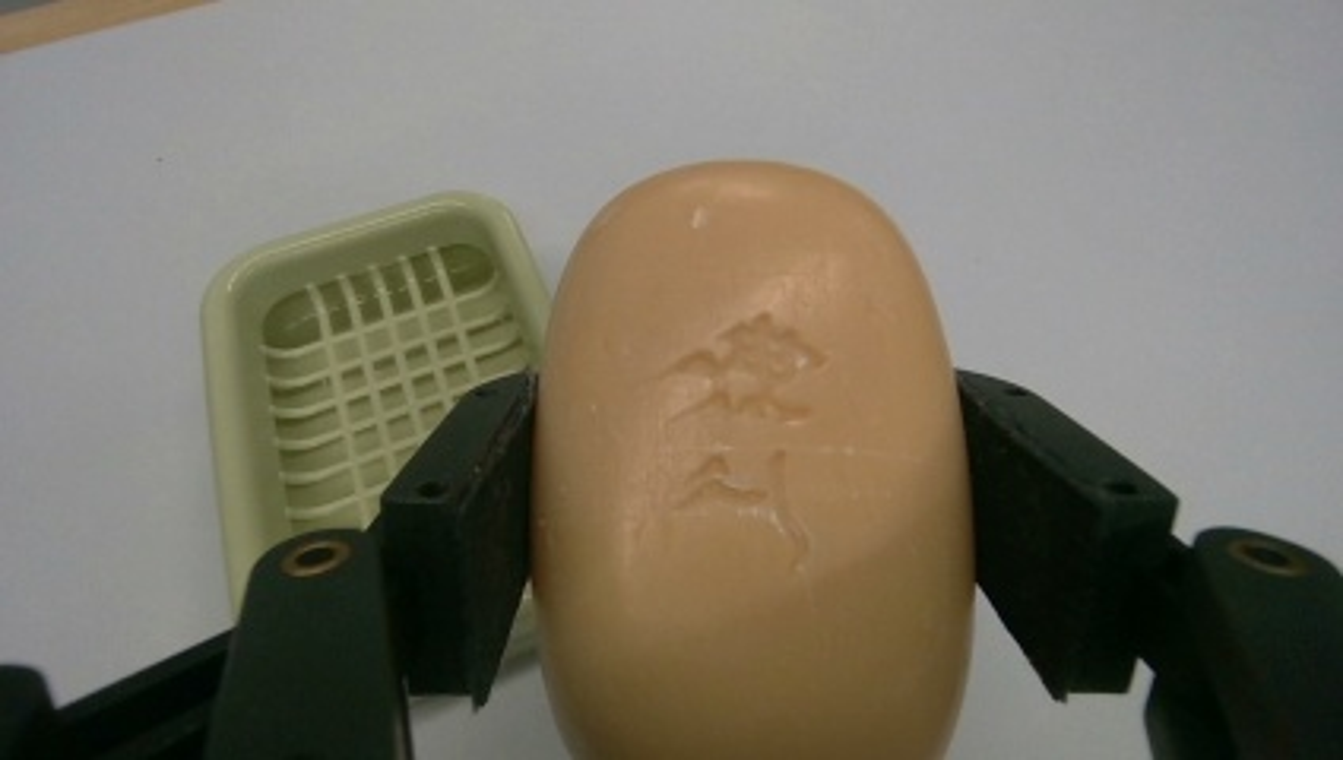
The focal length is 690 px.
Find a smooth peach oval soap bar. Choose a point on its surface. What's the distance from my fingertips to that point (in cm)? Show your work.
Where the fingertips would meet: at (730, 426), depth ≈ 11.4 cm
Smooth peach oval soap bar: at (752, 546), depth ≈ 7.2 cm
Ahead = object depth - fingertip depth = 7.2 - 11.4 = -4.2 cm
Right of the fingertips ≈ -0.1 cm
Down from the fingertips ≈ 1.0 cm
Total distance = sqrt(ahead^2 + right^2 + down^2) = sqrt((-4.2)^2 + (-0.1)^2 + 1.0^2) = 4.3 cm
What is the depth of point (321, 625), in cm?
5.7
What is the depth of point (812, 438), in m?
0.075
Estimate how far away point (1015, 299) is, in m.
0.220
